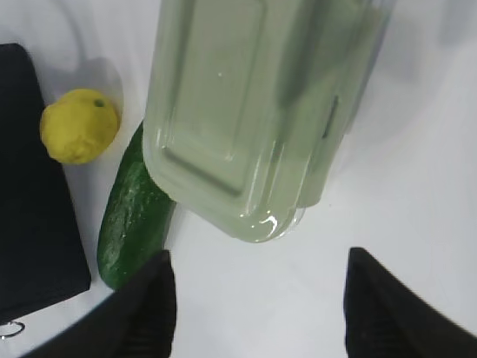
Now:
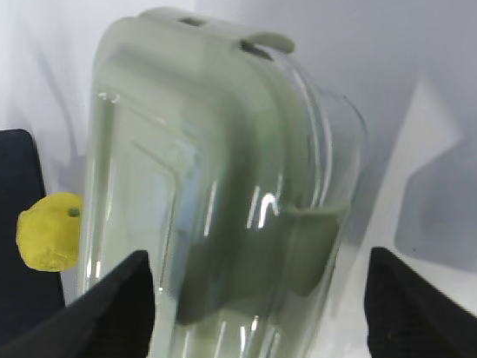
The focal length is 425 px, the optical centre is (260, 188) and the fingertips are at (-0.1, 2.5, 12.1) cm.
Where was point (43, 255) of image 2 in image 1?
[73, 142]
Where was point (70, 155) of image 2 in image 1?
[78, 61]
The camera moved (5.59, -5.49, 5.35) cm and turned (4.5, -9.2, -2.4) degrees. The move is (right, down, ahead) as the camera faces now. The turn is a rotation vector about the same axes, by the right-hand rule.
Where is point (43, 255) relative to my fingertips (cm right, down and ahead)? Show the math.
Match in image 1: (73, 142)
Lens distortion: small
With the camera's turn undone = (73, 142) rotated by (-4.5, 9.2, 2.4) degrees = (152, 171)
Parallax in x = 152 − 43 = 109 px
Pixels from centre = 152 − 260 = -108 px
Depth = (focal length × move right − pixels from centre × move ahead) ÷ parallax = (425 × 5.59 − (-108) × 5.35) ÷ 109 = (2375.75 − (-577.8)) ÷ 109 = 2953.55 ÷ 109 = 27.1 cm
Right of the camera ≈ -13.6 cm
Down from the camera ≈ 4.3 cm
From the fingertips = (right, down, depth) − fingertips = (-13.6, 4.3, 27.1) − (-0.1, 2.5, 12.1) = (-13.5, 1.8, 15.0) cm
Between the fingers? no
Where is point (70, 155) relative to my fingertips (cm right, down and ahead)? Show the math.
Match in image 1: (78, 61)
Lens distortion: small
With the camera's turn undone = (78, 61) rotated by (-4.5, 9.2, 2.4) degrees = (161, 97)
Parallax in x = 161 − 70 = 91 px
Pixels from centre = 161 − 260 = -99 px
Depth = (focal length × move right − pixels from centre × move ahead) ÷ parallax = (425 × 5.59 − (-99) × 5.35) ÷ 91 = (2375.75 − (-529.65)) ÷ 91 = 2905.4 ÷ 91 = 31.9 cm
Right of the camera = (x − centre x) × depth ÷ focal length = (70 − 260) × 31.9 ÷ 425 = -14.3 cm
Down from the camera = (y − centre y) × depth ÷ focal length = (155 − 188) × 31.9 ÷ 425 = -2.5 cm
From the fingertips = (right, down, depth) − fingertips = (-14.3, -2.5, 31.9) − (-0.1, 2.5, 12.1) = (-14.2, -5.0, 19.8) cm
Between the fingers? no
